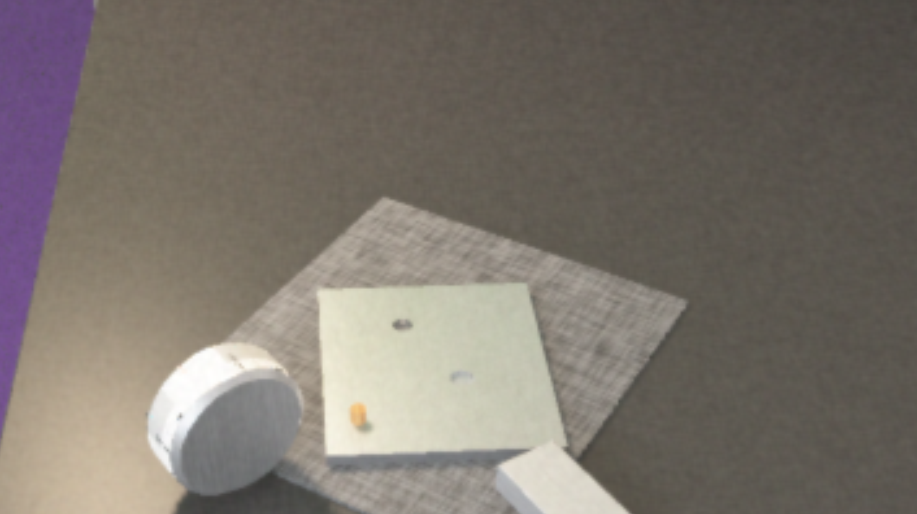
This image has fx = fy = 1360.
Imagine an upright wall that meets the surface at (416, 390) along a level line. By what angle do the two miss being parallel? about 90 degrees
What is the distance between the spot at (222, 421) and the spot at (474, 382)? about 0.18 m
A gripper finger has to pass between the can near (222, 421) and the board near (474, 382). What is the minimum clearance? about 0.02 m
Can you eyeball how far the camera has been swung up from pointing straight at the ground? about 54 degrees
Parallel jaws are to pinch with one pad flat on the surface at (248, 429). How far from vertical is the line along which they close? about 90 degrees
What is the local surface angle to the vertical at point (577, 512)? about 90 degrees
